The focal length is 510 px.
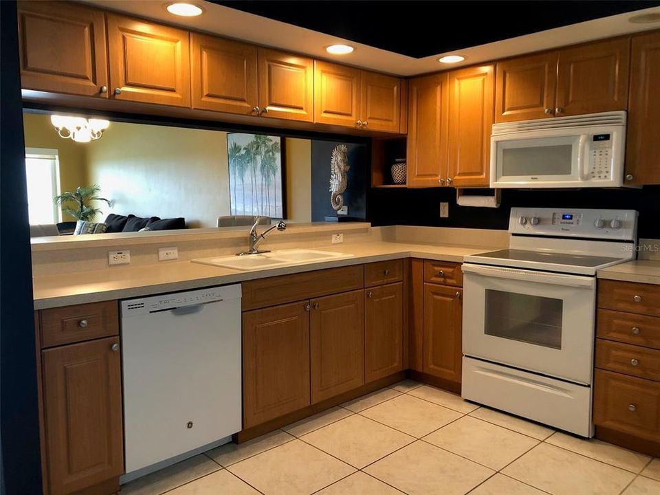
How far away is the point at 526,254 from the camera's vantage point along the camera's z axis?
3133mm

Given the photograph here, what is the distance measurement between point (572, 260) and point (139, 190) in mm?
6292

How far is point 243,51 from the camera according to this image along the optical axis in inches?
109

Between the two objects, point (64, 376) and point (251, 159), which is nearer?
point (64, 376)

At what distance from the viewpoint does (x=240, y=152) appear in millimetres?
5410

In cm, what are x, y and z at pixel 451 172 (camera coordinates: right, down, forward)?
(83, -52, 351)

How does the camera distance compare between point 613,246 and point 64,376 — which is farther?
point 613,246

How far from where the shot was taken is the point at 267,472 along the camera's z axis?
2.37 metres

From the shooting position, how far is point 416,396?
3275 millimetres

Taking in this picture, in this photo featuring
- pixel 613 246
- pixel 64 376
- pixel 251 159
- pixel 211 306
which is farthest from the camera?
pixel 251 159

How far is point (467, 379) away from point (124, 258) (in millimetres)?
2105

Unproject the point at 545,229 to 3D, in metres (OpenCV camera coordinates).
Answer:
(1.35, -0.11, 3.20)

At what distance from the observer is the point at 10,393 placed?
1.77 meters

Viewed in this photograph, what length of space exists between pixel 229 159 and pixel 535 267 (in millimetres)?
3739

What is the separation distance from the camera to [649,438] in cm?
247

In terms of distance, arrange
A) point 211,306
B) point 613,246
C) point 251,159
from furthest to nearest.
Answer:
1. point 251,159
2. point 613,246
3. point 211,306

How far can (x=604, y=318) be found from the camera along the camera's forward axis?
2580mm

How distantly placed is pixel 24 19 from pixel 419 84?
2.47 meters

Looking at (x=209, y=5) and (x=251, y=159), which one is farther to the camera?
(x=251, y=159)

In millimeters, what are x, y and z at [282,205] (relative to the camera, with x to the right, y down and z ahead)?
(-460, -401, 4926)

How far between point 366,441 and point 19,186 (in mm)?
1981

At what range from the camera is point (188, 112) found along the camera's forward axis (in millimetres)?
2680

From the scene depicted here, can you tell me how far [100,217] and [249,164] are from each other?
4.45m
